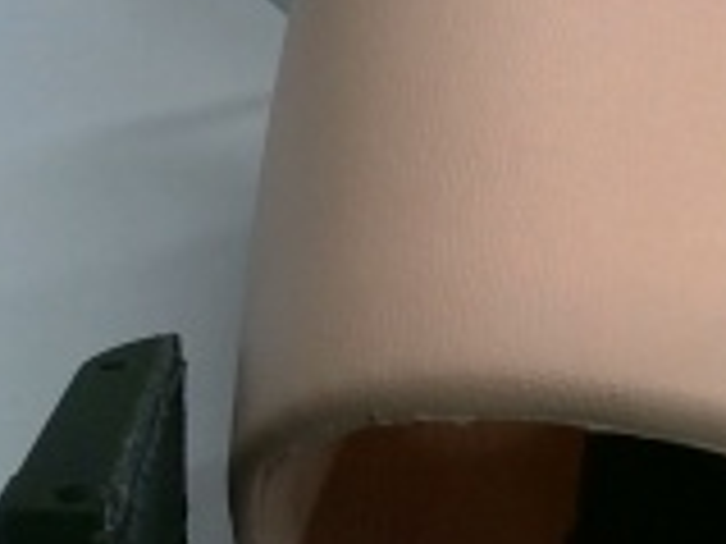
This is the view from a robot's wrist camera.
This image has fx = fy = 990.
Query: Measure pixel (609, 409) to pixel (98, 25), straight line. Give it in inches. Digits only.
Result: 7.9
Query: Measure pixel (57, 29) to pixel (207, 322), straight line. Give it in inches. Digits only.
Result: 3.9
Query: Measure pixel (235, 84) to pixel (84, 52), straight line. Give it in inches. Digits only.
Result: 1.4
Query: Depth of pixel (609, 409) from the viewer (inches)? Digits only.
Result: 2.7
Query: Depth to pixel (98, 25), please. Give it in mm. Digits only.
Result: 239
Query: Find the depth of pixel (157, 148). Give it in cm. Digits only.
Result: 20.8
